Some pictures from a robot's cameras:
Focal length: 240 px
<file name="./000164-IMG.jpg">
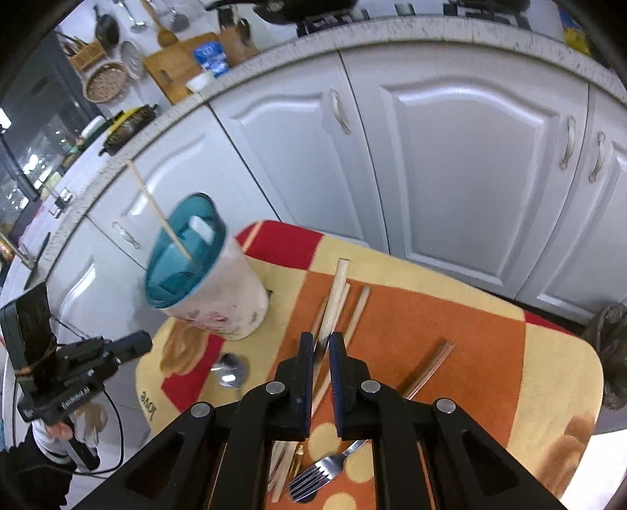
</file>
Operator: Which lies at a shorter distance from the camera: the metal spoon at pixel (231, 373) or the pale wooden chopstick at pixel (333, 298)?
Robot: pale wooden chopstick
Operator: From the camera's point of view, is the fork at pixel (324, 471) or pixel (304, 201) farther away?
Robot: pixel (304, 201)
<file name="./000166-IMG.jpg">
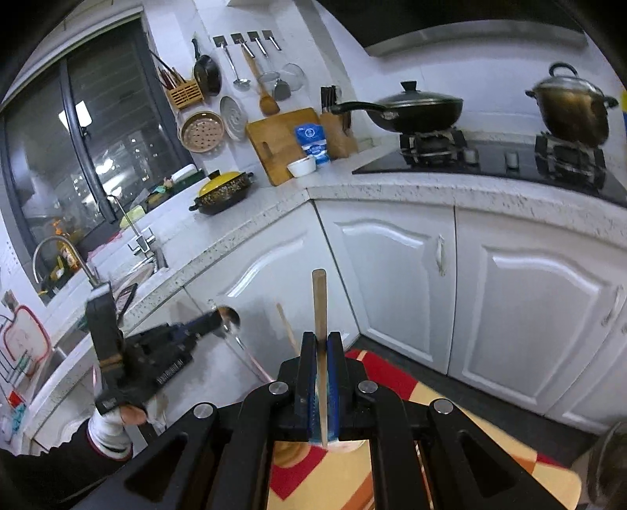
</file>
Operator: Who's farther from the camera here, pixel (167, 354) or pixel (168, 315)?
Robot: pixel (168, 315)
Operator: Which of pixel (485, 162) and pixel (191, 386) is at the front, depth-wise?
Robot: pixel (485, 162)
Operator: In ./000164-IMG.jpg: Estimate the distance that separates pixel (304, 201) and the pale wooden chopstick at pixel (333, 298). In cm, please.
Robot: 68.7
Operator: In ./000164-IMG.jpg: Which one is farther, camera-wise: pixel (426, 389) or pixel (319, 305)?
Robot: pixel (319, 305)
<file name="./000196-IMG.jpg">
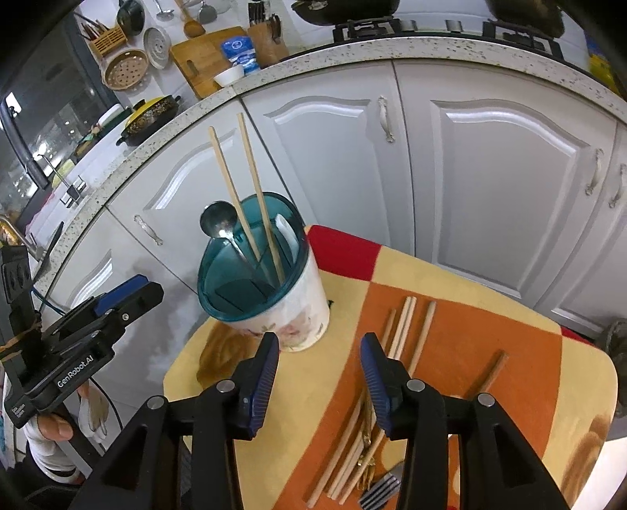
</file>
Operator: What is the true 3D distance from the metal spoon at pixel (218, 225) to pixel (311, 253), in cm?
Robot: 10.5
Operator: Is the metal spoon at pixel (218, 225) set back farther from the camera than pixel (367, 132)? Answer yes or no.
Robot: no
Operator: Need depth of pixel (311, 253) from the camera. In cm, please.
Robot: 20.6
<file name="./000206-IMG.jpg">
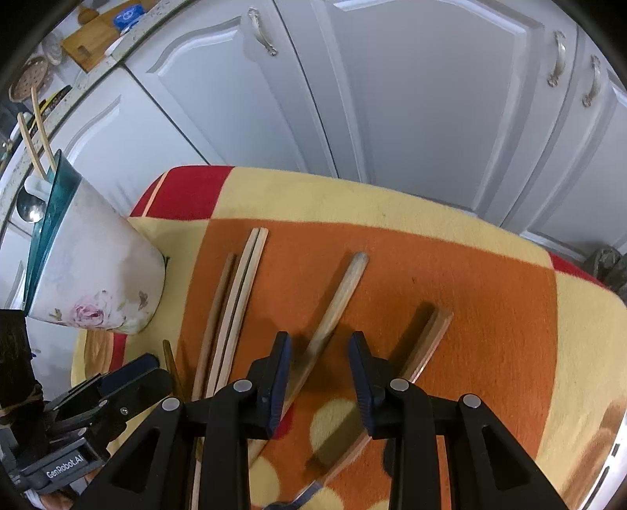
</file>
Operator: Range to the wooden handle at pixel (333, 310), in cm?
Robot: 12.9
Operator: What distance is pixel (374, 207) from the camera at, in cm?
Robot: 15.3
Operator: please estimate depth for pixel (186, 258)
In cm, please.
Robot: 18.6
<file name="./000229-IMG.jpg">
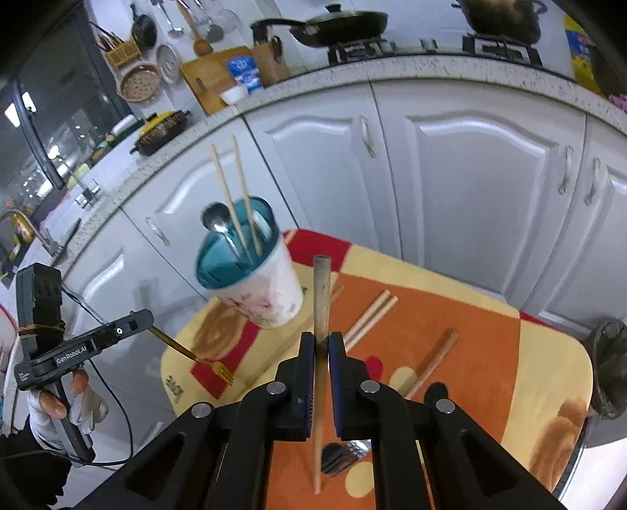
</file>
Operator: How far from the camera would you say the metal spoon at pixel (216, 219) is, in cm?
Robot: 30.7
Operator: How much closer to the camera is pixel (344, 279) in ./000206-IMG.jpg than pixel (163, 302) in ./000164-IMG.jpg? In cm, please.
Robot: 6.0
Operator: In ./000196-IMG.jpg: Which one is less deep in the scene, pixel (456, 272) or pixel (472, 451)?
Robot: pixel (472, 451)
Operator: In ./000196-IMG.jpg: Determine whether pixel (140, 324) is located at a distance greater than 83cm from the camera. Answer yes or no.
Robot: no
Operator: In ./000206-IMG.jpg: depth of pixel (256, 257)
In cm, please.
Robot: 15.7
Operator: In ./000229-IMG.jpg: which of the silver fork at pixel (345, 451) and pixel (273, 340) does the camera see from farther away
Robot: pixel (273, 340)
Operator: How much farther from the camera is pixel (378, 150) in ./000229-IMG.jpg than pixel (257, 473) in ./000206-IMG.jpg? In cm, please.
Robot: 42.8
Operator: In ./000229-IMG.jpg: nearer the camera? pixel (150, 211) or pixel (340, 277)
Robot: pixel (340, 277)
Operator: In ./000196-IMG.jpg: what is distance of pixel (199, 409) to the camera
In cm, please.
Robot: 5.8
